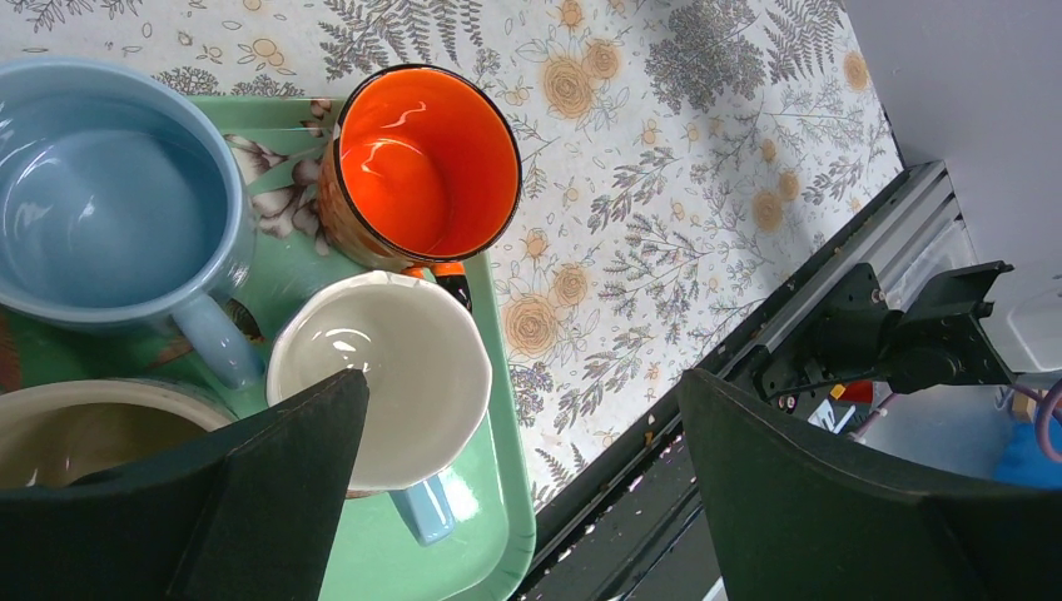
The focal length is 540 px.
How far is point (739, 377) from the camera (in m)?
0.45
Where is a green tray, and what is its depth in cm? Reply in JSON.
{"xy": [489, 551], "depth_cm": 33.7}
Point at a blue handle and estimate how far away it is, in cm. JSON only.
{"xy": [425, 511], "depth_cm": 21.8}
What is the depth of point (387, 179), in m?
0.31
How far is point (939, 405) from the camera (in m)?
0.59
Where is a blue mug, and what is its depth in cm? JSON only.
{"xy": [100, 202], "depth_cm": 24.6}
